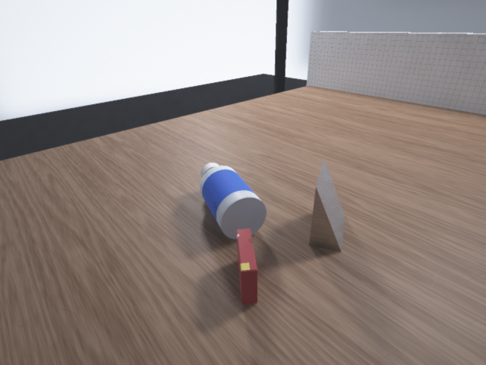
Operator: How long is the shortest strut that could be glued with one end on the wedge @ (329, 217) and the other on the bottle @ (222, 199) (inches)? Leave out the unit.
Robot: 2
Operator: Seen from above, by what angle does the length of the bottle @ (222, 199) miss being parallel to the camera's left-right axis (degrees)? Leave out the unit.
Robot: 67
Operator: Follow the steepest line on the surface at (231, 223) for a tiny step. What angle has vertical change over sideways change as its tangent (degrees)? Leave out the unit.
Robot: 90
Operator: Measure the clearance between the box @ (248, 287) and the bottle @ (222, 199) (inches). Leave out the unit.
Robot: 1
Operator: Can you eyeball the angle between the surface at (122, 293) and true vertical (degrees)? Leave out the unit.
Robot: 90
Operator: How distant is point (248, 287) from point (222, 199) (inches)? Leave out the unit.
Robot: 4
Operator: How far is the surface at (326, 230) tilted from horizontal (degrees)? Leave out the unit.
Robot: 90
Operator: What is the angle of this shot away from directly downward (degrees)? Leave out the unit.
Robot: 60
